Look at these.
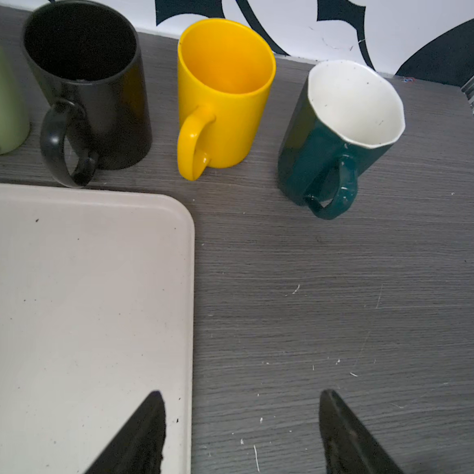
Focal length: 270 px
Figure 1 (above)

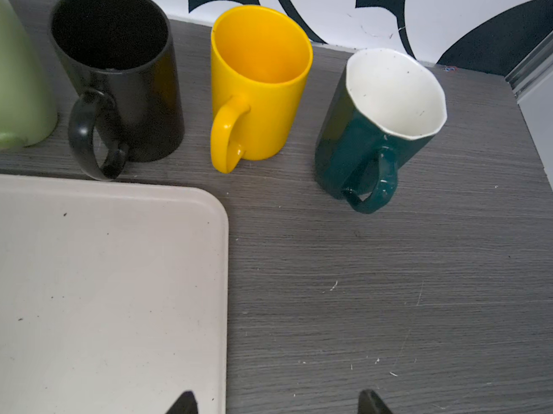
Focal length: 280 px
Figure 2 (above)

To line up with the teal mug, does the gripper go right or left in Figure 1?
Right.
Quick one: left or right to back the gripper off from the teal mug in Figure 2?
Left.
